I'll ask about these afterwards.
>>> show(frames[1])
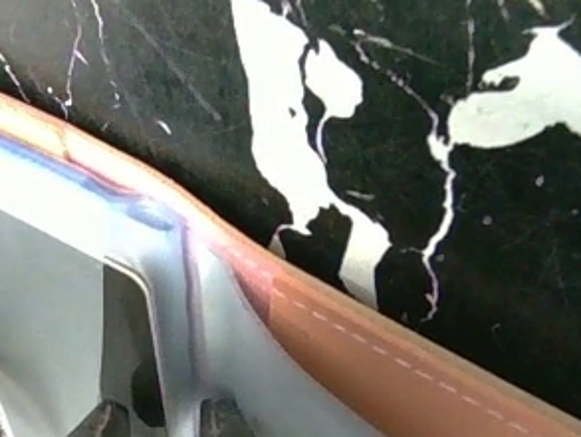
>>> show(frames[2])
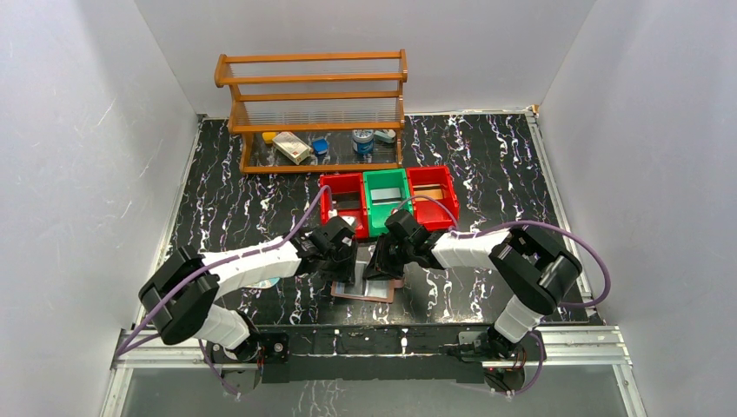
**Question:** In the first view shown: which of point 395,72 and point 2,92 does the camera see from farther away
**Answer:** Point 2,92.

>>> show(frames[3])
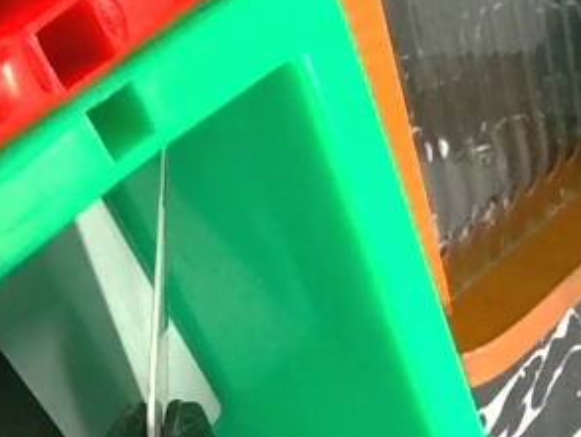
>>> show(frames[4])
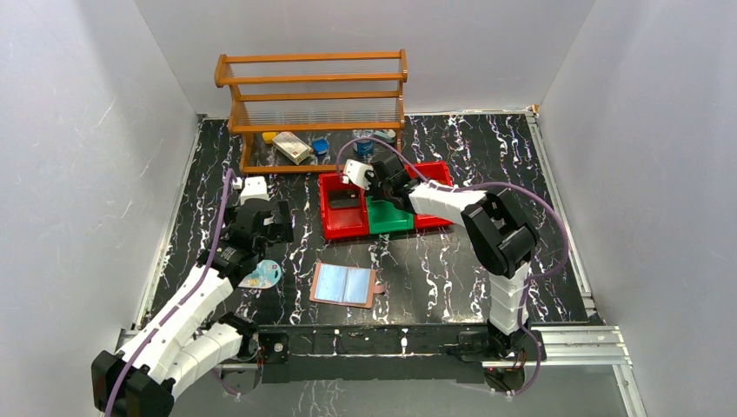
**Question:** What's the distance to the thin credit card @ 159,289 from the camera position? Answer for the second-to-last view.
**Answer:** Roughly 6.2 inches.

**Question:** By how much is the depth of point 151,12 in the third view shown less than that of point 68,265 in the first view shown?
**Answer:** 1.8 inches.

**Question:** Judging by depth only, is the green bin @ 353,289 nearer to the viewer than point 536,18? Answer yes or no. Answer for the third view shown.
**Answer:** Yes.

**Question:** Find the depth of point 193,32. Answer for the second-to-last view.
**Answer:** Roughly 3.9 inches.

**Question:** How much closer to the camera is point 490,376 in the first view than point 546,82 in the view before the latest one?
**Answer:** 6.5 inches.

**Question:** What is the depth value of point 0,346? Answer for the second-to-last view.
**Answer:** Roughly 6.6 inches.

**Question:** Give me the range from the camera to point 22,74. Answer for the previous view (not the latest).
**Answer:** Roughly 3.4 inches.

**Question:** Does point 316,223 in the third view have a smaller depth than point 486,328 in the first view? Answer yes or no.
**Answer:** No.

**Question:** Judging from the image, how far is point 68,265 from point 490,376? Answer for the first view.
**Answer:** Roughly 2.9 inches.

